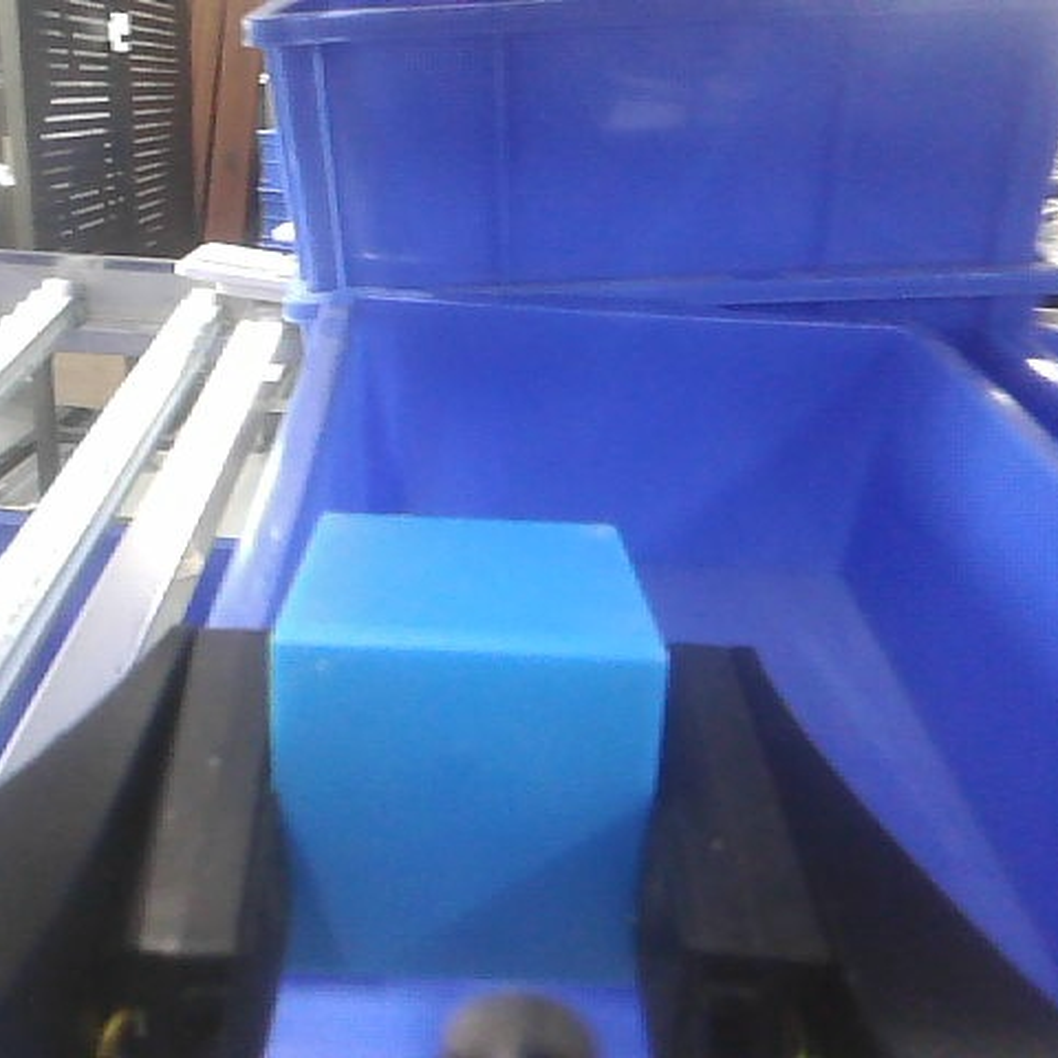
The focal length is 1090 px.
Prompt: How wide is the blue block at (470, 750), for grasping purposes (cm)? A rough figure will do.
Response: 3cm

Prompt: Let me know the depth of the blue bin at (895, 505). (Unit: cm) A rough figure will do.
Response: 61cm

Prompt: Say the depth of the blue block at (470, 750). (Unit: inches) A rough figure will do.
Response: 4in

